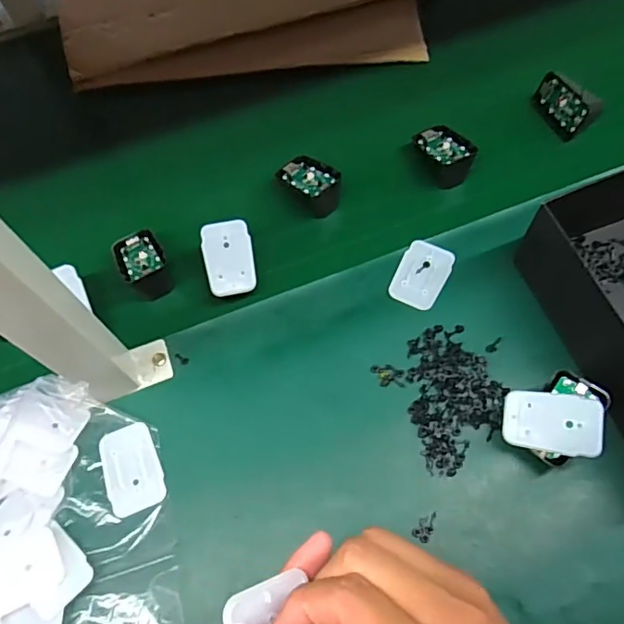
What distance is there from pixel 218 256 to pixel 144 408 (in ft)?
0.49

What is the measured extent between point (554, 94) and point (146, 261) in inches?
18.37

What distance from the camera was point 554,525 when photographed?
0.41 m

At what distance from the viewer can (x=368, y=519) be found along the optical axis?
1.364 feet

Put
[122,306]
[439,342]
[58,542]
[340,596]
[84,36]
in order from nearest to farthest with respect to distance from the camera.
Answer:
[340,596]
[58,542]
[439,342]
[122,306]
[84,36]

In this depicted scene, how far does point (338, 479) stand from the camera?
0.44 meters

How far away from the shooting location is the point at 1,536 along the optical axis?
40.6cm

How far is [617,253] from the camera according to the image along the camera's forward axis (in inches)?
19.74

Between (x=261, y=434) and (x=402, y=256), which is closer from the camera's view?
(x=261, y=434)

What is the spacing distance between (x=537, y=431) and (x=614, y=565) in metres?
0.11

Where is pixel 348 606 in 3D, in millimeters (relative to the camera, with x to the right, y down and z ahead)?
(14, 114, 205)

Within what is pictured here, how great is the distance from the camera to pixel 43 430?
0.44 metres

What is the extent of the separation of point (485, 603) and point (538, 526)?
0.731 feet

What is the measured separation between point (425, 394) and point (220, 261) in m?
0.22

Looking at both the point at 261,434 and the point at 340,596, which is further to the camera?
the point at 261,434

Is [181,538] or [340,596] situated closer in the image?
[340,596]

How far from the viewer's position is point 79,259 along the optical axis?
2.269 feet

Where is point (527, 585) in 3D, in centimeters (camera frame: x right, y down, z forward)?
(15.7, 19.9, 38.8)

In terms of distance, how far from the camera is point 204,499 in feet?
1.39

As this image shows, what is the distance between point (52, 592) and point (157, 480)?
10.3 cm

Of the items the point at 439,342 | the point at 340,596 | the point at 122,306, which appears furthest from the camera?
the point at 122,306

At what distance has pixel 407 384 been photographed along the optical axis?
454 mm

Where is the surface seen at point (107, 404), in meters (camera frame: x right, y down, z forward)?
(-0.175, 0.079, 0.456)
